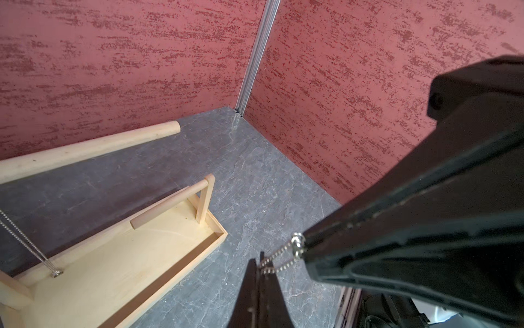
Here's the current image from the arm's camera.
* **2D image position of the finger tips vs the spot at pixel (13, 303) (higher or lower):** Higher.
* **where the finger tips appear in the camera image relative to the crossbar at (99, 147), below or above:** Below.
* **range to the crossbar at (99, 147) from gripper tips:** 22.0 centimeters.
